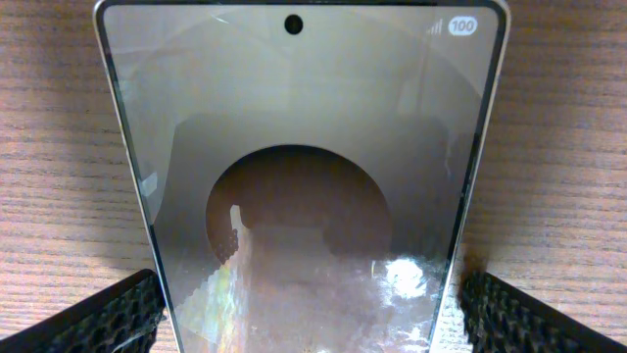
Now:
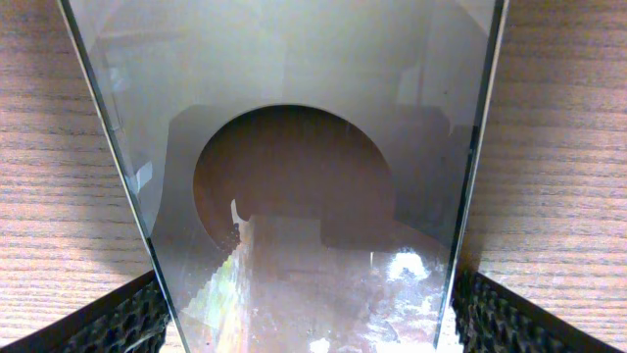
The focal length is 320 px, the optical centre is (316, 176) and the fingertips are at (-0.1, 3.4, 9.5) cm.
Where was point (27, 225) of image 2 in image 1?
[31, 228]
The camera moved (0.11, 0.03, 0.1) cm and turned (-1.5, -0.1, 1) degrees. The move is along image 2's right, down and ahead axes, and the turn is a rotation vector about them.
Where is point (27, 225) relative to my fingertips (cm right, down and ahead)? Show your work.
Same point in image 1: (31, 228)
Lens distortion: small
Corrected for the turn = (31, 228) rotated by (1.5, 0.1, -1) degrees = (34, 224)
Disparity in x = 34 - 27 = 7 px, too small to triangulate
Depth by eye ≈ 8.7 cm
Right of the camera ≈ -8.0 cm
Down from the camera ≈ 1.3 cm
Offset = (right, down, depth) - fingertips = (-8.0, 1.3, 8.7) - (-0.1, 3.4, 9.5) = (-7.9, -2.1, -0.8) cm
Would closing now pinch that exact spot? no
